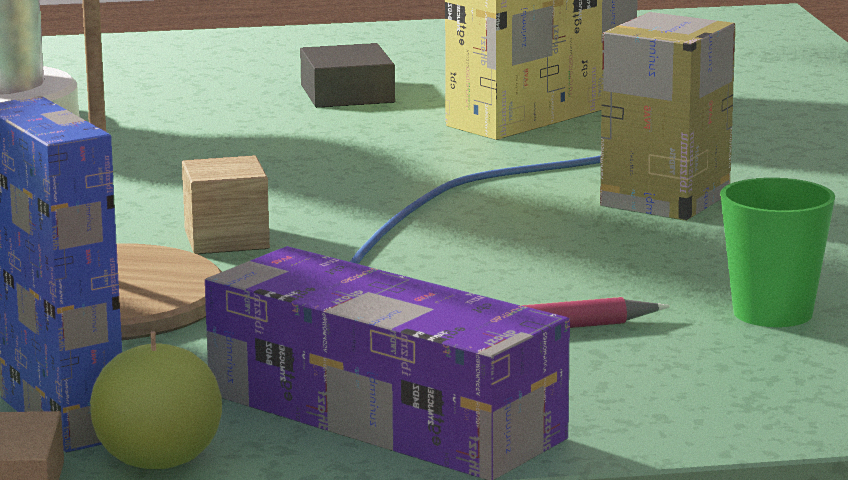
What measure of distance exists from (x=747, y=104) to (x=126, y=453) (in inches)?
33.31

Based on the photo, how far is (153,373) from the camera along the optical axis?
1.279m

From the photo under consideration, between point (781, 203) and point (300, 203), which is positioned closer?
point (781, 203)

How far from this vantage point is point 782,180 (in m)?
1.531

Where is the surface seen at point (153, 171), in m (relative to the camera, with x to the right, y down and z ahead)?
(-0.202, -0.051, 1.823)

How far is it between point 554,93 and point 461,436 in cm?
67.6

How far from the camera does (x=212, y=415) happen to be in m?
1.293

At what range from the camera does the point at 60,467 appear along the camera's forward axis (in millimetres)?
1302

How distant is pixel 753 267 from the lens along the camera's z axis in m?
1.491

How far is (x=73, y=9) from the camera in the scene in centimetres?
609.7

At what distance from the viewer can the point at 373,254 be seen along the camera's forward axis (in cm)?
164.0

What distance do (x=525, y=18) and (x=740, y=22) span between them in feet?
1.395

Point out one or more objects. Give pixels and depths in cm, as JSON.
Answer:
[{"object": "box", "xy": [666, 114], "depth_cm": 168.6}]

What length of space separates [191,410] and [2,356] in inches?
6.38

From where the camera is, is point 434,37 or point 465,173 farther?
point 434,37

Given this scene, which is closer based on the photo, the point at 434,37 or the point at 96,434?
the point at 96,434

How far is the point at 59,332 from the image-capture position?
1307mm

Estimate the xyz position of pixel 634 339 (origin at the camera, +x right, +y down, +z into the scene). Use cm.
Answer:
(12.8, 6.0, 148.6)
